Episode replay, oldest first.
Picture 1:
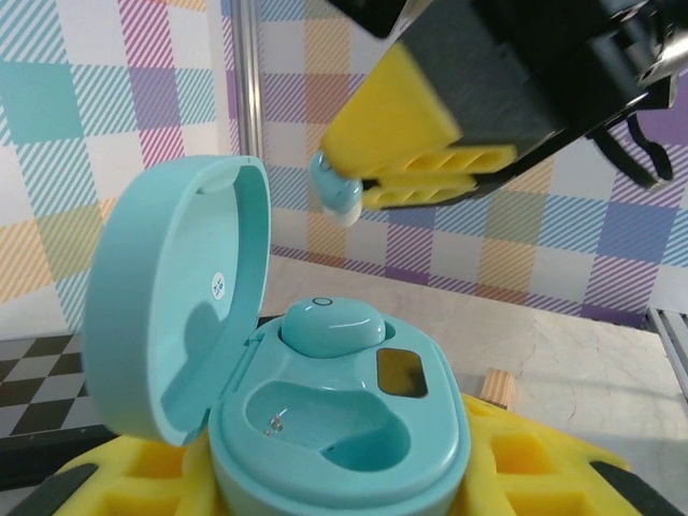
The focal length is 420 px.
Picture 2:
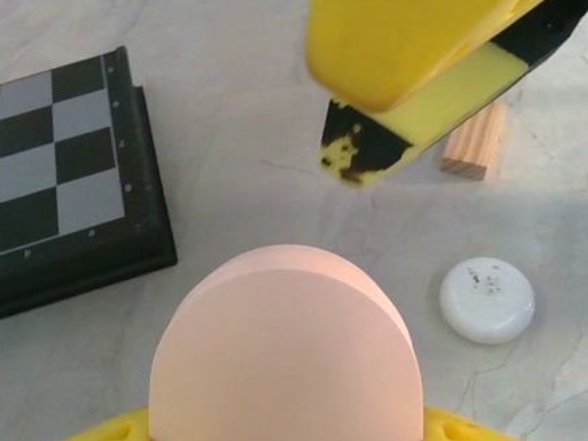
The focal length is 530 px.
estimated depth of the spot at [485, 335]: 279 millimeters
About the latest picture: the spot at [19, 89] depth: 392 millimeters
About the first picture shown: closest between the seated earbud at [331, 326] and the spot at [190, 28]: the seated earbud at [331, 326]
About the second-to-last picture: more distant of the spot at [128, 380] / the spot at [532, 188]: the spot at [532, 188]
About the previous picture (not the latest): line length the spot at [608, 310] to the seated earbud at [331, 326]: 760 millimeters
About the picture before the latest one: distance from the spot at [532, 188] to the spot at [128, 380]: 731 millimeters
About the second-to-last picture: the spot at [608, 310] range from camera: 691 millimeters
